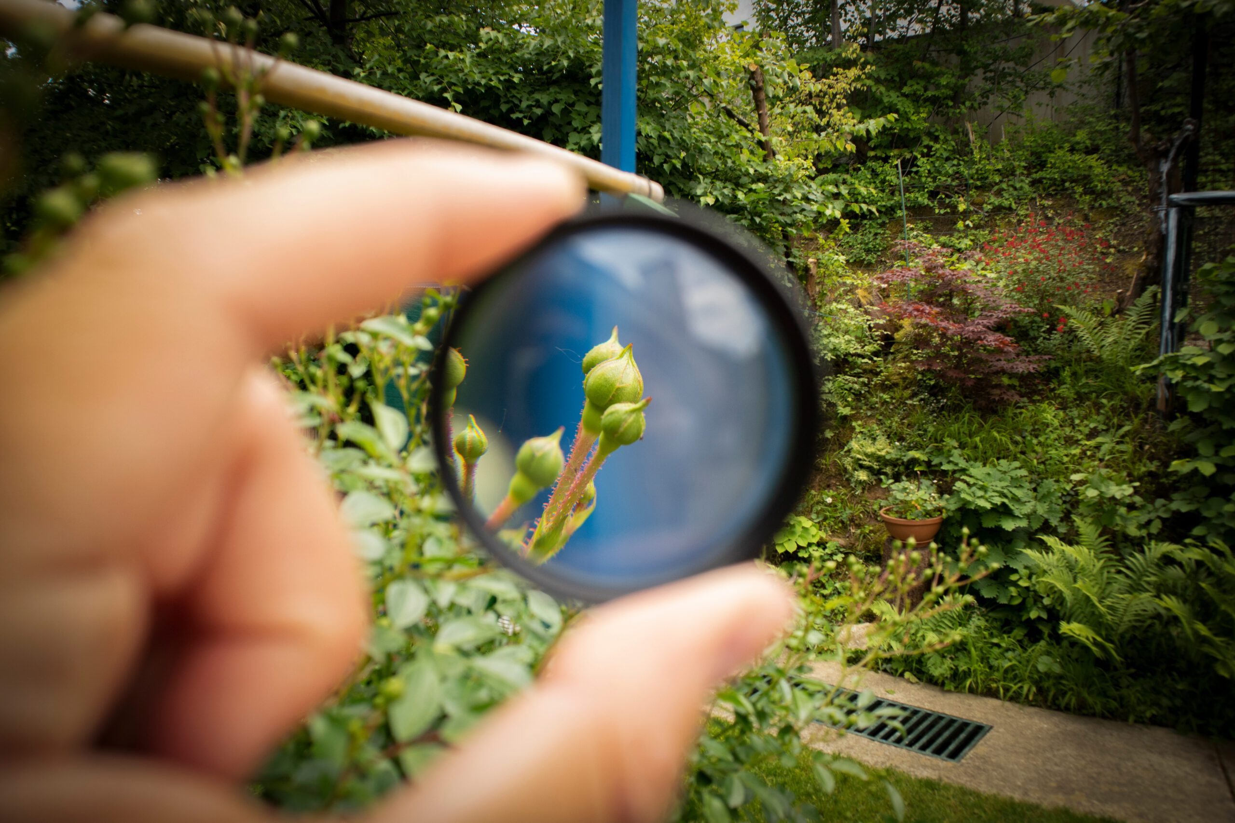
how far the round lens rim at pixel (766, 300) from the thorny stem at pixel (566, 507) 1.9 inches.
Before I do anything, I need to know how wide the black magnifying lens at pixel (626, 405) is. 2.2 inches.
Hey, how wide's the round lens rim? 2.1 inches.
